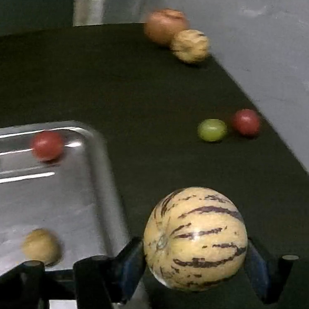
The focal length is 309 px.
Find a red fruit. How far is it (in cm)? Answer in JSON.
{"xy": [245, 122], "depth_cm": 35.5}
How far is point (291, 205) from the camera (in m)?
0.325
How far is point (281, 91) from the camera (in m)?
0.380
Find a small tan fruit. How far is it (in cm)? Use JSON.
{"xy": [41, 247], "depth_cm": 20.3}
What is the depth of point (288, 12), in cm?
33.1
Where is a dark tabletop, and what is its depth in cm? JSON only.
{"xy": [67, 82], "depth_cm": 35.6}
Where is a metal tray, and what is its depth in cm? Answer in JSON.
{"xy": [92, 198], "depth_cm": 26.5}
